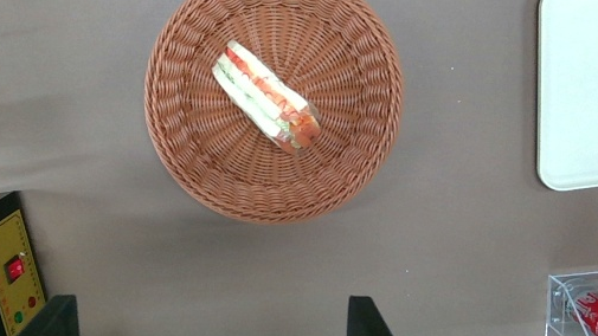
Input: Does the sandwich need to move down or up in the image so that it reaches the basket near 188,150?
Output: down
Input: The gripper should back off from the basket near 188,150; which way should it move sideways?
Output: right
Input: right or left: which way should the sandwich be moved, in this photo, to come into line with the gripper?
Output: left
